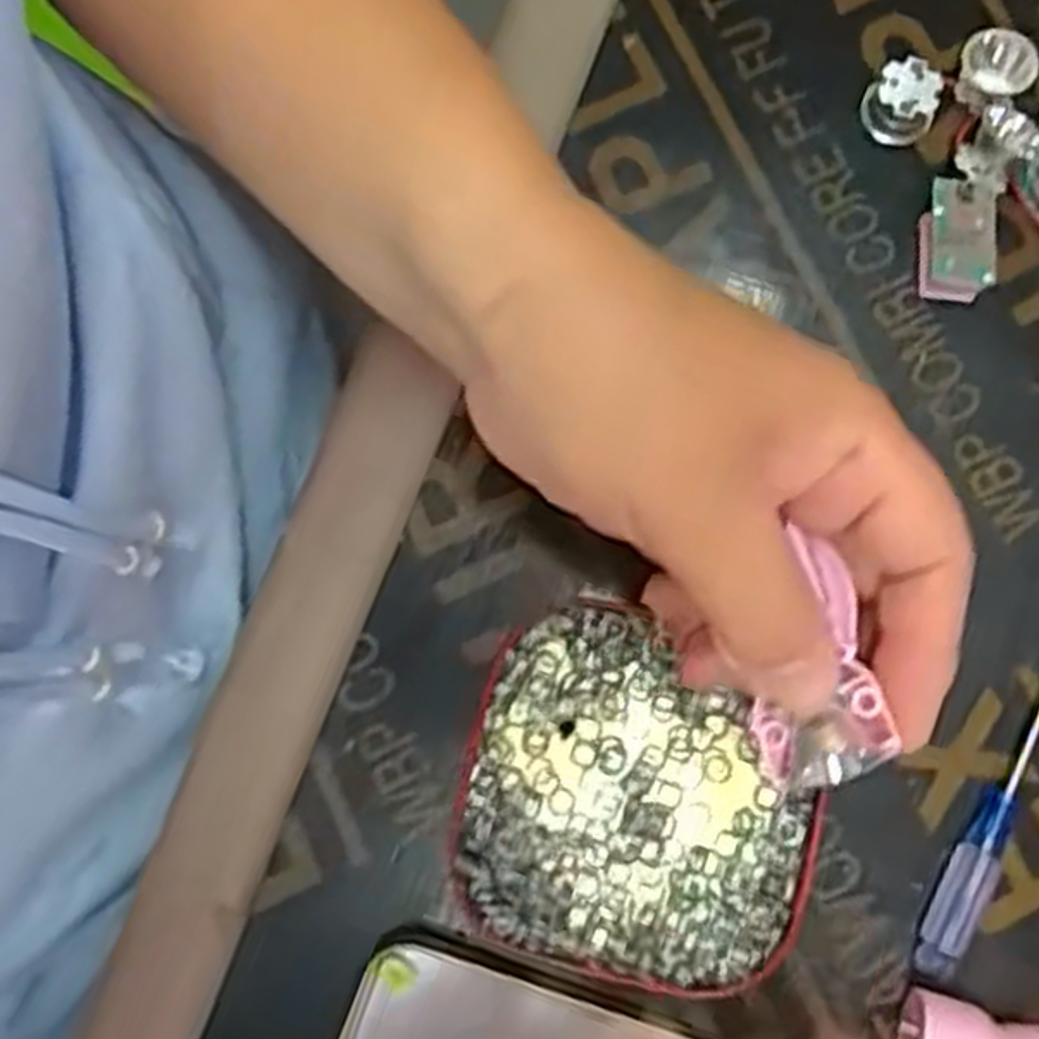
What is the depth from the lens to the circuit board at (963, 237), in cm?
36.2
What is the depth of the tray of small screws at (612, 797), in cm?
33.9
